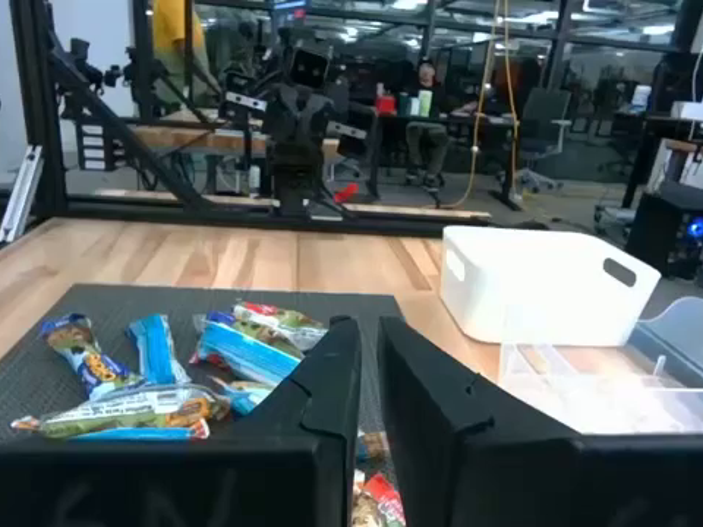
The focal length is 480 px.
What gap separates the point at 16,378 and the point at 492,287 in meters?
0.41

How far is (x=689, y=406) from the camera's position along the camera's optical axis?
0.994 feet

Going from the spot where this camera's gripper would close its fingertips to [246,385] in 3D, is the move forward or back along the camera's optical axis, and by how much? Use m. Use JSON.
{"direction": "forward", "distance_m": 0.227}

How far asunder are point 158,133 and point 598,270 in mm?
1493

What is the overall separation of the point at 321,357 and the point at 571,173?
5.27 m

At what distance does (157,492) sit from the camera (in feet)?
0.11

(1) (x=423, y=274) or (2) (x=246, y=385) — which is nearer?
(2) (x=246, y=385)

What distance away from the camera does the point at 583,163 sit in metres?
4.73

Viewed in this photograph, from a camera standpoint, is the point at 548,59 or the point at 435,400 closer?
the point at 435,400

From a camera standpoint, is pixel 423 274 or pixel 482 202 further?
pixel 482 202

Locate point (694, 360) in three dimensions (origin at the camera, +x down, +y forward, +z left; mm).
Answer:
(86, 429, -302)

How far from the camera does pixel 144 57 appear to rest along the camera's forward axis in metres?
2.40

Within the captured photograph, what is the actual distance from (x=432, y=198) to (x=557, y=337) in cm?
419.5

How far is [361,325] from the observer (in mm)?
486

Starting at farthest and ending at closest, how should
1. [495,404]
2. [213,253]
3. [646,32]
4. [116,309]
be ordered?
[646,32], [213,253], [116,309], [495,404]

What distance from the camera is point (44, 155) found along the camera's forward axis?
0.67 metres

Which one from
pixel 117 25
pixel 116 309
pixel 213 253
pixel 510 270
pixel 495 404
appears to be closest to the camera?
pixel 495 404

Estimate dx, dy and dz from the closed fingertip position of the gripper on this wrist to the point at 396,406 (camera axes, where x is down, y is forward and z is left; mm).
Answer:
(9, -21, -2)

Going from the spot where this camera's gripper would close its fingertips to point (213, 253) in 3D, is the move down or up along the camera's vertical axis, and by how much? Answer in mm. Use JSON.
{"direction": "up", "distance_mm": 30}

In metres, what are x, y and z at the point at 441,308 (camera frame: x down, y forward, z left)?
(0.051, 0.545, -0.101)

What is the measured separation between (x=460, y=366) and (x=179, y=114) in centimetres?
198.4

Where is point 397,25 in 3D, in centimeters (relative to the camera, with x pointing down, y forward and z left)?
(-208.3, 415.5, -40.0)

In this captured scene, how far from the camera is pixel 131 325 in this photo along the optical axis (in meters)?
0.42

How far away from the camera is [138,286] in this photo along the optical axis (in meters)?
0.52

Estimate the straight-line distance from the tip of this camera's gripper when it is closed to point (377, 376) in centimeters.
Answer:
30.6

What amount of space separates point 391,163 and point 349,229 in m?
4.09

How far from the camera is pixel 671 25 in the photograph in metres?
4.09
